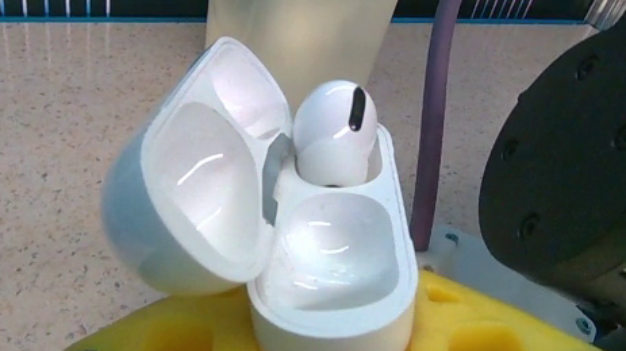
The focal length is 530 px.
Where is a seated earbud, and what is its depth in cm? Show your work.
Position in the image: (335, 119)
Edges: (294, 134), (375, 134)
Size in pixels = 375 − 294 = 81 px
Real size ≈ 1.4 cm
Depth = focal length × real size / size in pixels = 530 × 1.4 / 81 = 9.2 cm
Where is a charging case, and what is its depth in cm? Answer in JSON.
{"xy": [210, 211], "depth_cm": 6.3}
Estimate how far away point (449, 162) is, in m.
0.443
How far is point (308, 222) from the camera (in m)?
0.076
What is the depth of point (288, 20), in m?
0.372
